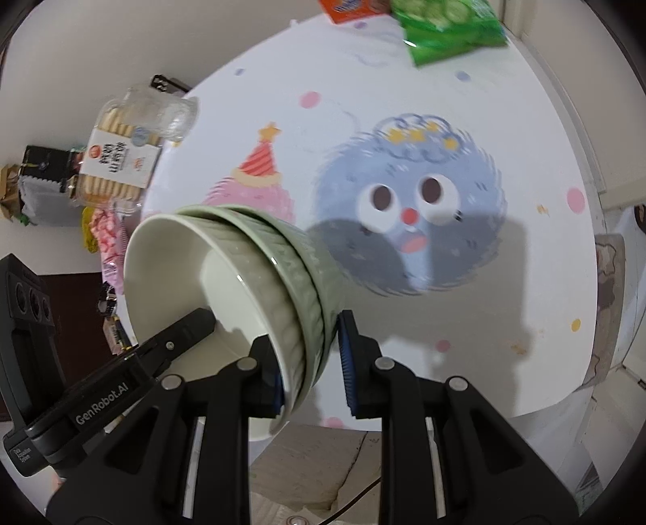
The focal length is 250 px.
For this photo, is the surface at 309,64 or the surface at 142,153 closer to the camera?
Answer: The surface at 309,64.
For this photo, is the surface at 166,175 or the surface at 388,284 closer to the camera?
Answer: The surface at 388,284.
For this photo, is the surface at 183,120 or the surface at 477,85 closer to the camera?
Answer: The surface at 477,85.
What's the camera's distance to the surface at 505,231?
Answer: About 16.5 cm.
